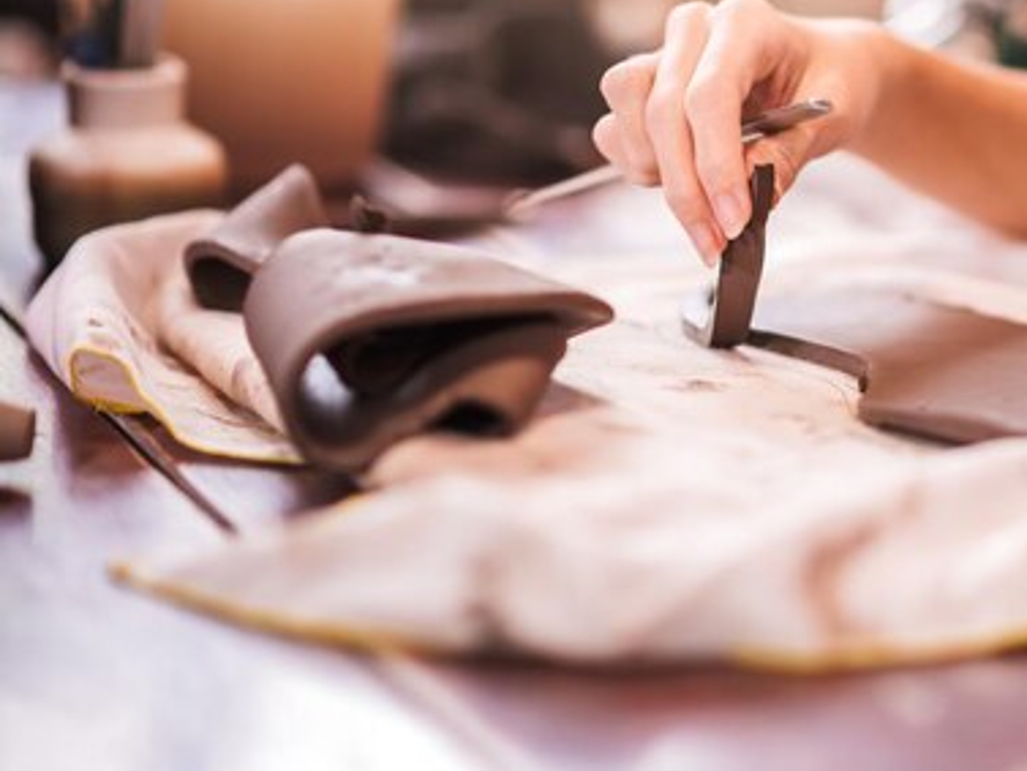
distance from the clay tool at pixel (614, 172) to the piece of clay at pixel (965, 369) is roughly 16.4 cm
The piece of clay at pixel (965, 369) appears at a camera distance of 110.4 cm.
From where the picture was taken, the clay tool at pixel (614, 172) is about 118.3 cm away.
